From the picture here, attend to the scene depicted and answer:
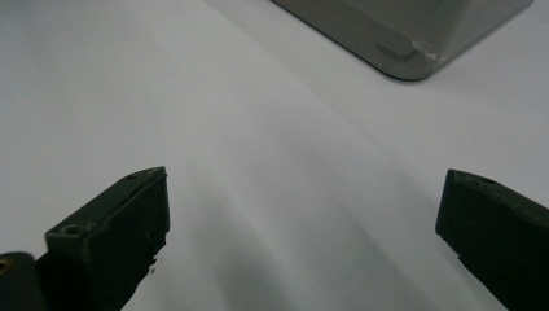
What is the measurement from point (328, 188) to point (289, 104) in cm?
5.6

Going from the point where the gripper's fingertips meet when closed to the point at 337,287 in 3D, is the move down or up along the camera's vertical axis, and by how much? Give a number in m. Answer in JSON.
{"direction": "down", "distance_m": 0.045}

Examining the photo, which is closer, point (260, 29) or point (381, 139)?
point (381, 139)

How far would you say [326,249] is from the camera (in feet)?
0.388

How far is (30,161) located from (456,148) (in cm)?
22.3

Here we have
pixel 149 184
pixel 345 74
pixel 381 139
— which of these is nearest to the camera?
pixel 149 184

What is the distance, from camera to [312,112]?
0.522ft

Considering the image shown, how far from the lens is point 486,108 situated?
0.519 ft

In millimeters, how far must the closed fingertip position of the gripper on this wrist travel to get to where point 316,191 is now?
26

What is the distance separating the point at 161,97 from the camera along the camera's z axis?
16.9 centimetres

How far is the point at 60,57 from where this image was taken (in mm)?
195

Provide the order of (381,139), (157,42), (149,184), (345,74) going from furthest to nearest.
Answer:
1. (157,42)
2. (345,74)
3. (381,139)
4. (149,184)

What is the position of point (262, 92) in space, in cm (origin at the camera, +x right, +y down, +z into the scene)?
(-0.7, -3.7, 16.8)

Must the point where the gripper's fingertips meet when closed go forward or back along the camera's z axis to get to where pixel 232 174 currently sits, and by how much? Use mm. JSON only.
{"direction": "forward", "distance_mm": 27}

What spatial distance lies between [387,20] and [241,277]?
197mm

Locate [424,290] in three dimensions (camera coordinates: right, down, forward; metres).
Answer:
(0.058, 0.053, 0.109)

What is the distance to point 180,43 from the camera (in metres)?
0.197

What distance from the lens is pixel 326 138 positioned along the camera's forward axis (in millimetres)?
149

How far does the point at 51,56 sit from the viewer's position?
196 mm

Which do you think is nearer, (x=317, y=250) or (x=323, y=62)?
(x=317, y=250)

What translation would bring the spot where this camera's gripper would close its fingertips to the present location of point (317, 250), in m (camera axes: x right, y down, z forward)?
(0.010, 0.033, 0.006)

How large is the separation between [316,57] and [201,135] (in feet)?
0.299

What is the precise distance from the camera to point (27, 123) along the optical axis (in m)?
0.163

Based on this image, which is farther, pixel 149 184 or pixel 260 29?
pixel 260 29

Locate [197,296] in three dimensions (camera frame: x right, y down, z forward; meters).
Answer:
(-0.030, 0.055, 0.110)

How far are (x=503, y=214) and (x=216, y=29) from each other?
0.201 meters

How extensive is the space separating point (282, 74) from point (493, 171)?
12.4 centimetres
